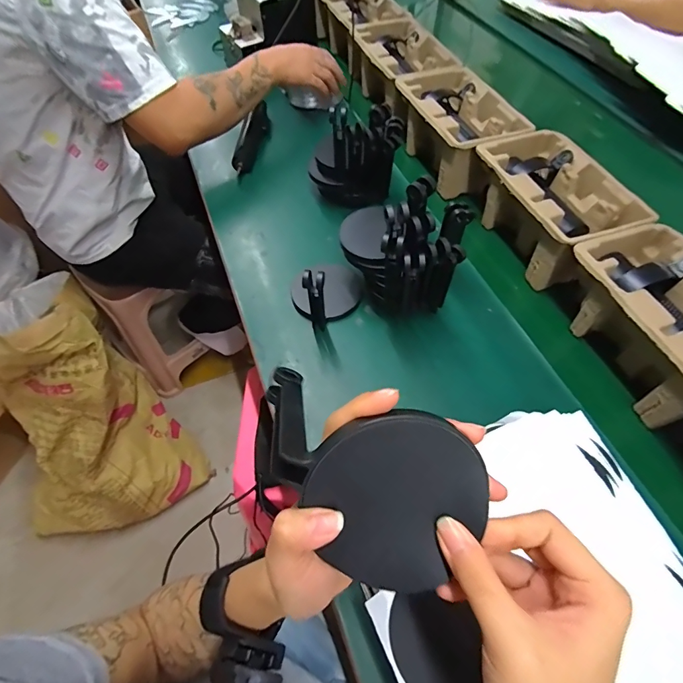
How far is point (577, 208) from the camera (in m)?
0.543
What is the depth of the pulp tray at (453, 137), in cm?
70.9
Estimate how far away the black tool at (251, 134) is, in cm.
77.3
